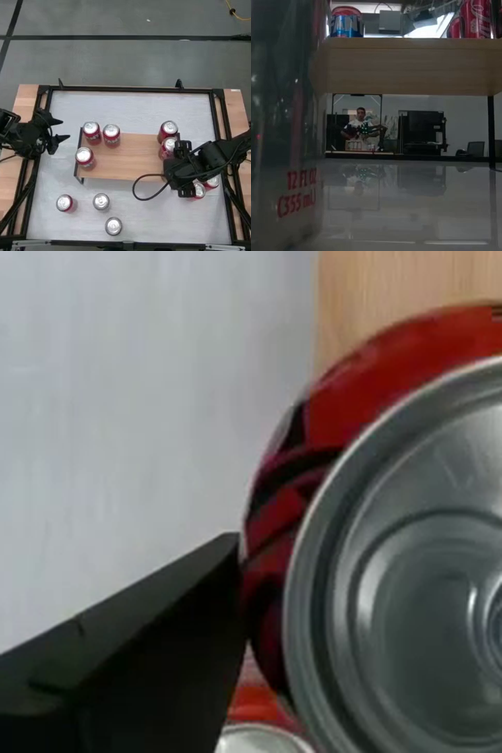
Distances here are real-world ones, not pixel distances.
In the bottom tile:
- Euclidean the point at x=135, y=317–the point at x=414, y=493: 0.28 m
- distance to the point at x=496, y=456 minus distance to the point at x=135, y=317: -0.26 m
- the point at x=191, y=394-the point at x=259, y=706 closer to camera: the point at x=259, y=706
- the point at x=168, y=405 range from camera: 0.33 m
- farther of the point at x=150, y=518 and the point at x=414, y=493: the point at x=150, y=518
